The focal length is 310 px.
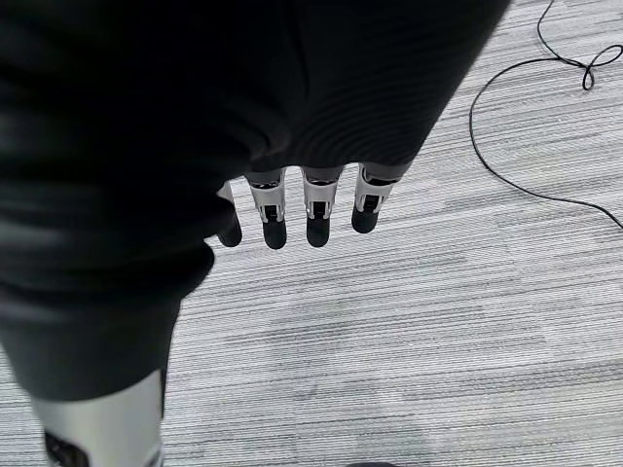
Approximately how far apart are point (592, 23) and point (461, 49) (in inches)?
46.83

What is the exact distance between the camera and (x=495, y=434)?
522 mm

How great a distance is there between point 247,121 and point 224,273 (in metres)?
0.69

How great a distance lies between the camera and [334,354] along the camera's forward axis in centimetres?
61.3

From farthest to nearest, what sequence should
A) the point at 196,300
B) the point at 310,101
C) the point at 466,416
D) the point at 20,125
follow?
the point at 196,300 → the point at 466,416 → the point at 310,101 → the point at 20,125

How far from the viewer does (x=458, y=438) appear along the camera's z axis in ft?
1.74

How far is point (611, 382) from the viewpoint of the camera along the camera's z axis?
1.678 ft

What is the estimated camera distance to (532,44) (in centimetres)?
78.6

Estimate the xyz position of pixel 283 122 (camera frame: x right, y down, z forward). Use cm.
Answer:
(-0.3, -3.0, 7.3)

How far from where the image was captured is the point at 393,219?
0.69 meters

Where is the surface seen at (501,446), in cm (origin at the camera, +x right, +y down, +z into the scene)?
(34.6, 33.2, 51.4)

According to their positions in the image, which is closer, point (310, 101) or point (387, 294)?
point (310, 101)

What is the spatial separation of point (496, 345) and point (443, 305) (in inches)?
4.40

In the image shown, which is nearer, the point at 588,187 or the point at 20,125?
the point at 20,125

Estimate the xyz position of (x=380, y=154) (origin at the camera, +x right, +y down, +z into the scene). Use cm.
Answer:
(2.8, -3.1, 10.1)

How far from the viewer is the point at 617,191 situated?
626 mm

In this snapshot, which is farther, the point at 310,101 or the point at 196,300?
the point at 196,300

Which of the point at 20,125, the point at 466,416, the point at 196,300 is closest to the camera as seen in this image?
the point at 20,125

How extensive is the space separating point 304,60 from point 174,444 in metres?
0.74

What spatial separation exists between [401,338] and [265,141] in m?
0.60

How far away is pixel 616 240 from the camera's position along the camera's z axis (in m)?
0.58

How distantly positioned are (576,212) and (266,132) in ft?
2.61

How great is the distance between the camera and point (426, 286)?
62.5 cm
